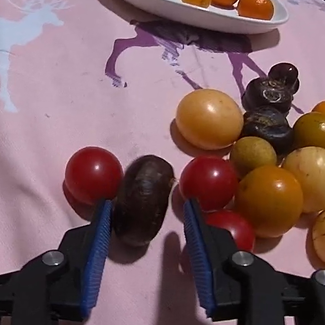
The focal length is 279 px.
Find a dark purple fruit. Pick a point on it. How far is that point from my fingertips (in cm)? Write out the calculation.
Where the fingertips would meet: pixel (146, 210), depth ≈ 13.1 cm
Dark purple fruit: pixel (142, 199), depth ≈ 11.2 cm
Ahead = object depth − fingertip depth = 11.2 − 13.1 = -1.9 cm
Right of the fingertips ≈ -0.2 cm
Down from the fingertips ≈ -1.0 cm
Straight-line distance = √(ahead² + right² + down²) = √((-1.9)² + (-0.2)² + (-1.0)²) = 2.2 cm
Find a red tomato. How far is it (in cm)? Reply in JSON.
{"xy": [93, 174], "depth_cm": 12.7}
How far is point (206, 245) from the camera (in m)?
0.085
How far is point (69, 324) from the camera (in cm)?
9.5
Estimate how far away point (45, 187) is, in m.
0.139
